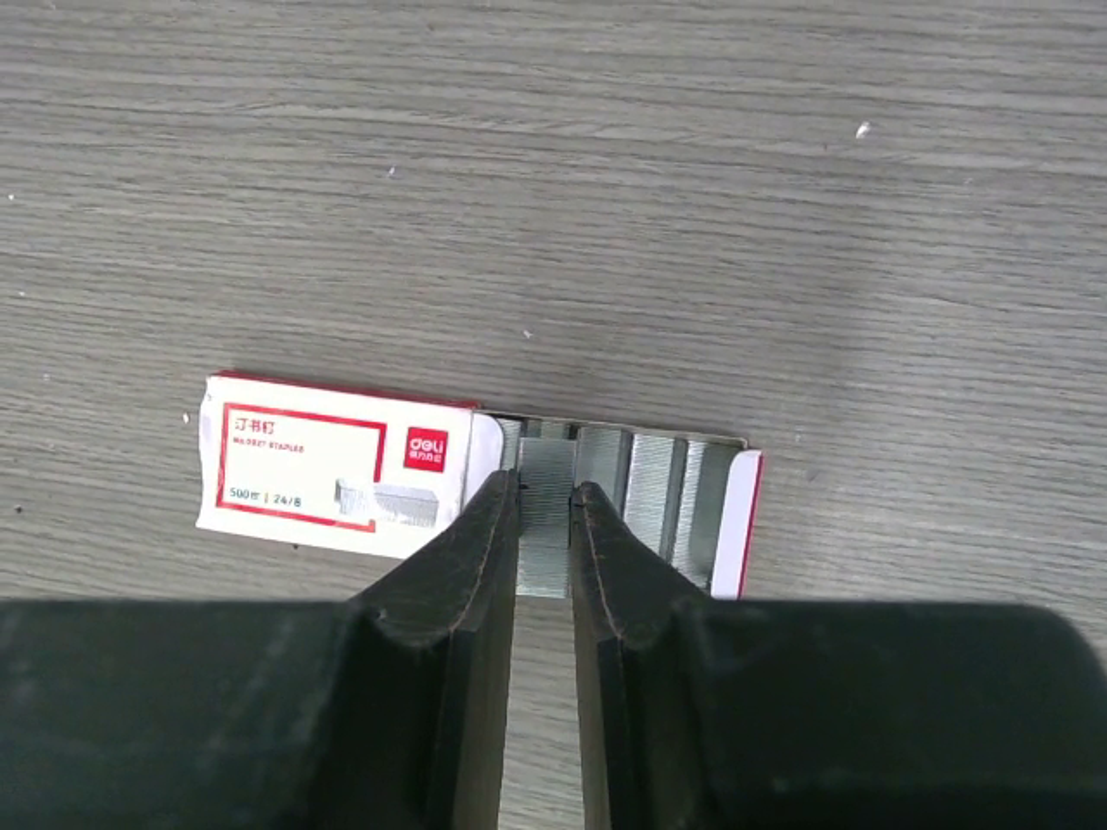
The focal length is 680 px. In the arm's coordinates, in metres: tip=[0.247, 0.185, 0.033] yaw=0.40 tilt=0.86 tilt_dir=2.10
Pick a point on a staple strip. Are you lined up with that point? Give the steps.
Staple strip: pixel (545, 519)
Going straight down, the gripper lands at: (551, 489)
Gap right in the image ~ -0.002 m
Gap up in the image ~ -0.007 m
Image right, in the arm's axes = (cos(yaw), sin(yaw)) = (cos(0.40), sin(0.40)) = (0.921, 0.389)
Image up, in the arm's axes = (-sin(yaw), cos(yaw)) = (-0.389, 0.921)
Move = gap right * image right + gap up * image up = -0.002 * (0.921, 0.389) + (-0.007) * (-0.389, 0.921) = (0.001, -0.007) m
Goal = tip + move = (0.247, 0.185) + (0.001, -0.007) = (0.248, 0.178) m
Distance to move = sqrt(0.001**2 + (-0.007)**2) = 0.007 m
Lined up (within 0.02 m)? 0.007 < 0.02, so yes
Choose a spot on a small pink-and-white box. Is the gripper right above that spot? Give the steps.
Small pink-and-white box: pixel (338, 462)
Going straight down, the gripper lands at: (551, 489)
Gap right in the image ~ -0.052 m
Gap up in the image ~ 0.006 m
Image right, in the arm's axes = (cos(yaw), sin(yaw)) = (cos(0.40), sin(0.40)) = (0.921, 0.389)
Image up, in the arm's axes = (-sin(yaw), cos(yaw)) = (-0.389, 0.921)
Move = gap right * image right + gap up * image up = -0.052 * (0.921, 0.389) + 0.006 * (-0.389, 0.921) = (-0.050, -0.015) m
Goal = tip + move = (0.247, 0.185) + (-0.050, -0.015) = (0.197, 0.170) m
Distance to move = sqrt((-0.050)**2 + (-0.015)**2) = 0.052 m
Lined up (within 0.02 m)? 0.052 >= 0.02, so no
